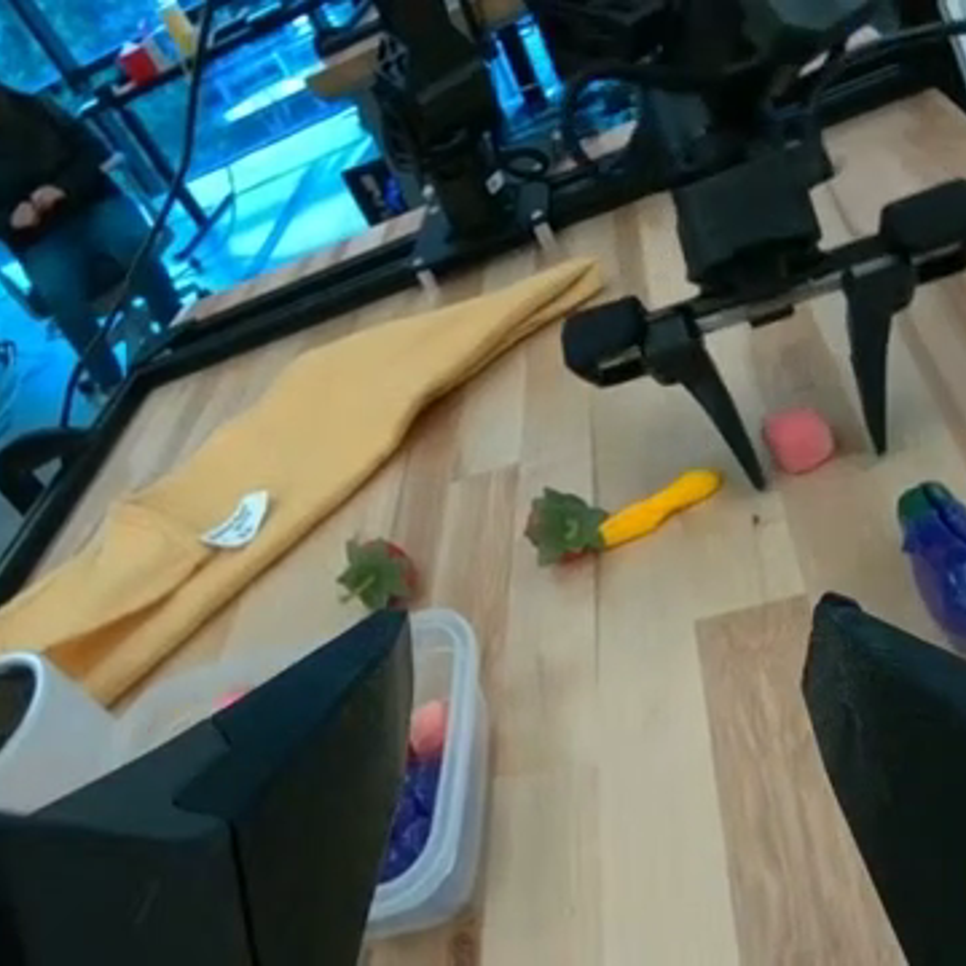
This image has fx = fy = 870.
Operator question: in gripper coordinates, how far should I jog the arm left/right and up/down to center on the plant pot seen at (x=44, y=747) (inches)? left by 8.6 inches, down by 7.0 inches
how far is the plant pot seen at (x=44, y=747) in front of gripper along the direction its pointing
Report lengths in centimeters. 21.8 centimeters
